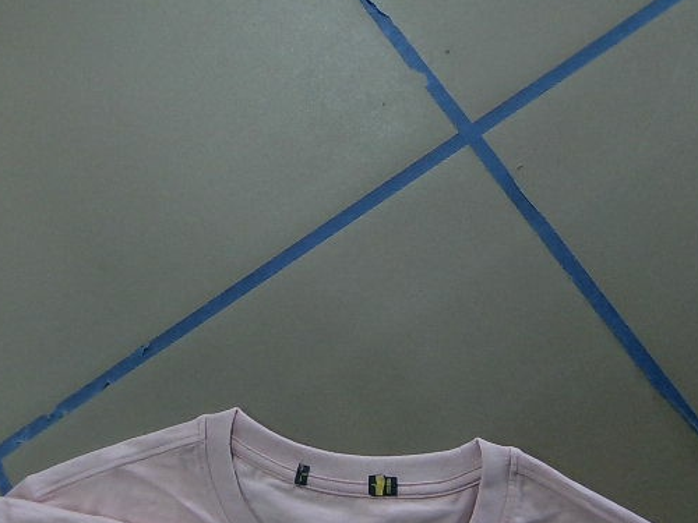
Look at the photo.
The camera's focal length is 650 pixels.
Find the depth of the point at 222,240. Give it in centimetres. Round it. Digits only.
44

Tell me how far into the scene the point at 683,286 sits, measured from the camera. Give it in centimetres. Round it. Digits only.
39

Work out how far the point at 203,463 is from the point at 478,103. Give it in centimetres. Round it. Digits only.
30

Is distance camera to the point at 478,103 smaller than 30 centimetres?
No

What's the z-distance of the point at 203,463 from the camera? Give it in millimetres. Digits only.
406

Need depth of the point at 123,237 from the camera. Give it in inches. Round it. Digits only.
18

